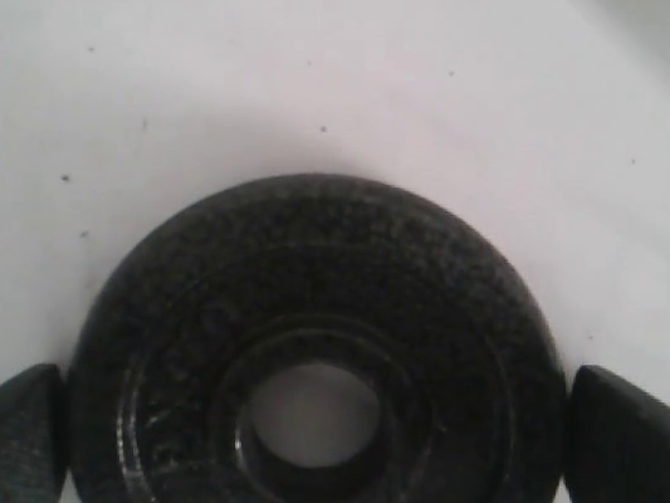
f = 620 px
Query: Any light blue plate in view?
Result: no
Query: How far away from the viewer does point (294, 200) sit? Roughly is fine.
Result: ~10 cm
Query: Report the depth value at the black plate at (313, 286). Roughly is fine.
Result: ~10 cm
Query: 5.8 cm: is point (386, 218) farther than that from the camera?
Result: yes
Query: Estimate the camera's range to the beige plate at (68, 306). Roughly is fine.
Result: This image doesn't seem to have a beige plate in it.
